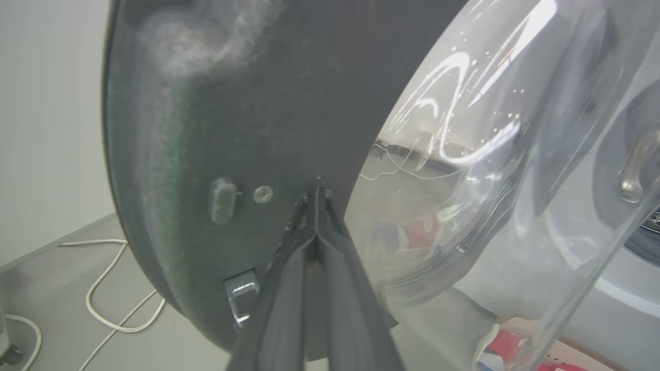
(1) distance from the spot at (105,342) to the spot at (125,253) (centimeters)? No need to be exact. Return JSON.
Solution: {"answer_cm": 24}
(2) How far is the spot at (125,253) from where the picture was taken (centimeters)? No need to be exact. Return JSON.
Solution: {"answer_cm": 67}
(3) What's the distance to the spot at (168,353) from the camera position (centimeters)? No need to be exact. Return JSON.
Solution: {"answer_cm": 49}
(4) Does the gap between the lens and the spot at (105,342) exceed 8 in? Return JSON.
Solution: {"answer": true}
